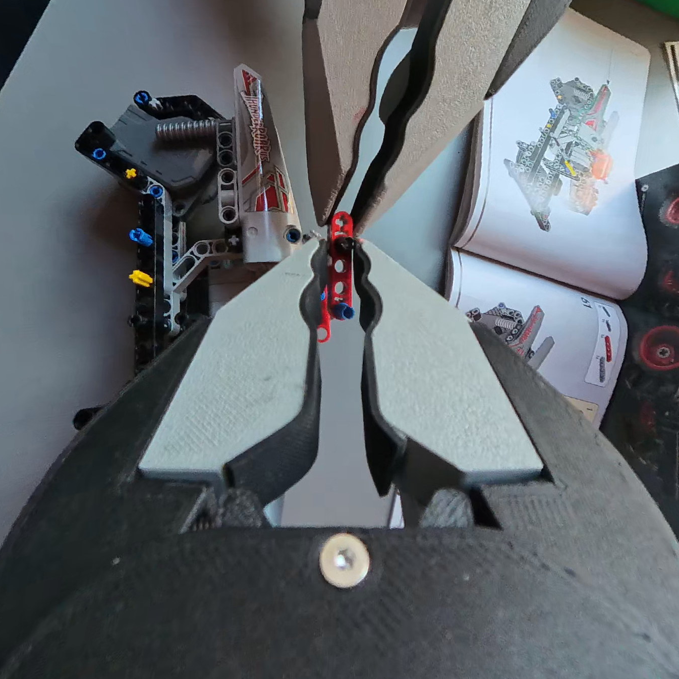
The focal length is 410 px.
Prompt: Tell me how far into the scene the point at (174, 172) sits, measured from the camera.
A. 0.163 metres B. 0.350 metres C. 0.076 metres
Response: A

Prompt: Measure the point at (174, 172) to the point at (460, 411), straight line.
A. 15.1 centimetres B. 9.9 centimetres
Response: A

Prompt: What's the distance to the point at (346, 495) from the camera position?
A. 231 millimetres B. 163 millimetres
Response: A

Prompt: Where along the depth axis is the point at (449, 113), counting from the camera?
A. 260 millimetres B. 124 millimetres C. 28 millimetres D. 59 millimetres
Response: B

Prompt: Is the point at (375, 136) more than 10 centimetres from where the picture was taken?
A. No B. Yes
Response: B

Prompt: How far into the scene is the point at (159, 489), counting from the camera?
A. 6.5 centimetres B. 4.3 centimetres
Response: A

